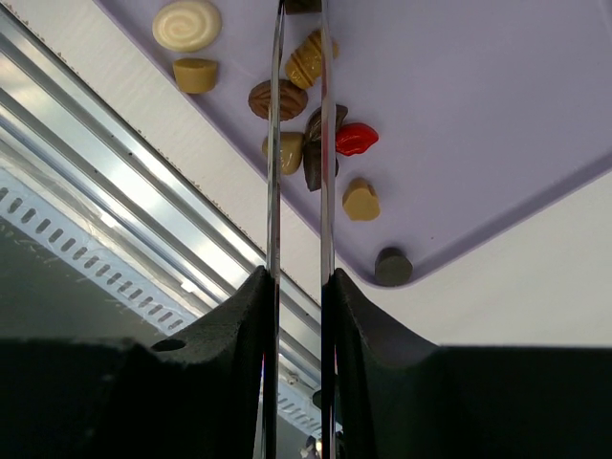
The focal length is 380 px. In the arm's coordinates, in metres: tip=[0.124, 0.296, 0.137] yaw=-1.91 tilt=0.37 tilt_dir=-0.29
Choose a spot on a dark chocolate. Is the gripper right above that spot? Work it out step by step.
Dark chocolate: pixel (311, 152)
Going straight down, the gripper lands at: (306, 178)
Gap right in the picture: about 0.003 m
Gap up in the picture: about 0.016 m
Picture right, in the arm's axes = (cos(yaw), sin(yaw)) = (cos(-1.91), sin(-1.91)) = (-0.333, -0.943)
Picture up, in the arm's axes = (-sin(yaw), cos(yaw)) = (0.943, -0.333)
Move = gap right * picture right + gap up * picture up = 0.003 * (-0.333, -0.943) + 0.016 * (0.943, -0.333) = (0.014, -0.008) m
New position = tip + move = (0.124, 0.296) + (0.014, -0.008) = (0.138, 0.288) m
Length of the move = sqrt(0.014^2 + (-0.008)^2) = 0.016 m
Lined up (within 0.02 m)? 0.016 < 0.02, so yes
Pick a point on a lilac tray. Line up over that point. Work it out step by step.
Lilac tray: pixel (485, 95)
Going straight down, the gripper lands at: (306, 178)
Gap right in the picture: about 0.111 m
Gap up in the picture: about 0.050 m
Picture right, in the arm's axes = (cos(yaw), sin(yaw)) = (cos(-1.91), sin(-1.91)) = (-0.333, -0.943)
Picture up, in the arm's axes = (-sin(yaw), cos(yaw)) = (0.943, -0.333)
Move = gap right * picture right + gap up * picture up = 0.111 * (-0.333, -0.943) + 0.050 * (0.943, -0.333) = (0.010, -0.121) m
New position = tip + move = (0.124, 0.296) + (0.010, -0.121) = (0.134, 0.175) m
Length of the move = sqrt(0.010^2 + (-0.121)^2) = 0.121 m
Lined up before the move (within 0.02 m)? 0.121 >= 0.02, so no
